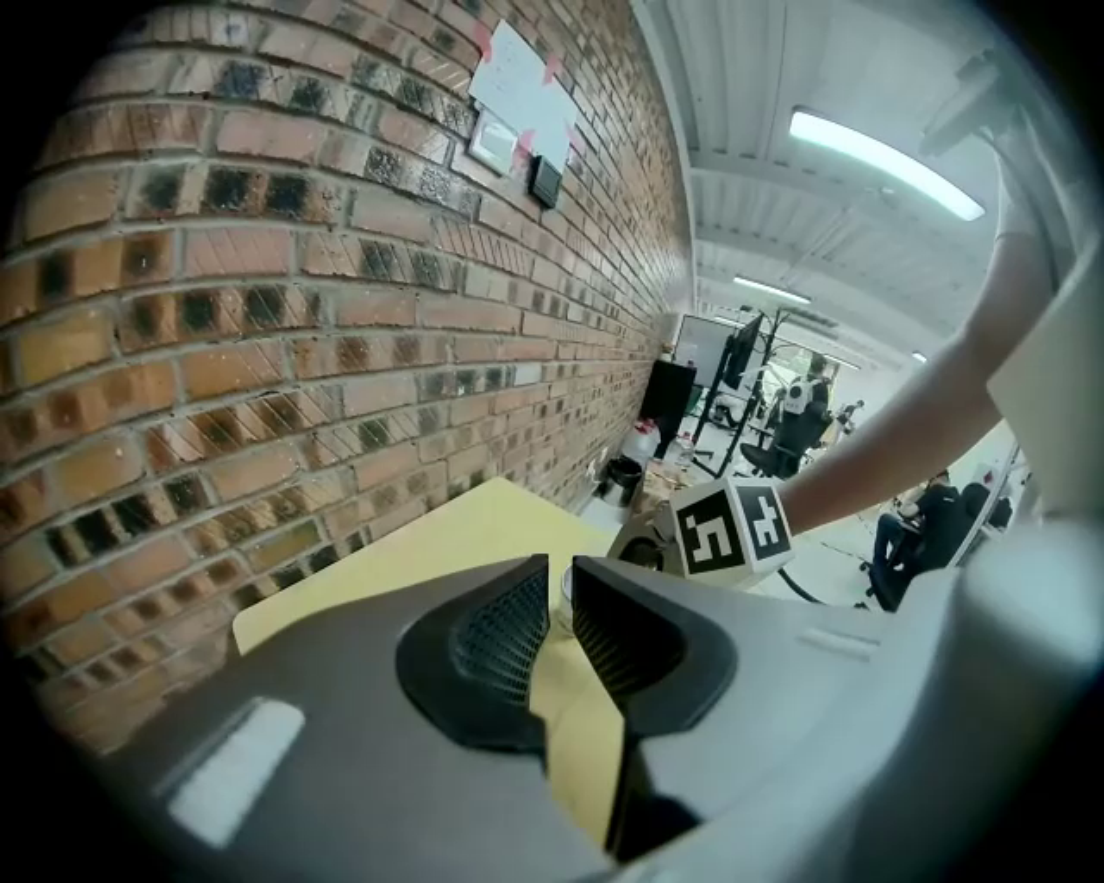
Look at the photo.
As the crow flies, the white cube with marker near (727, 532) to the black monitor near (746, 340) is 255.0 centimetres.
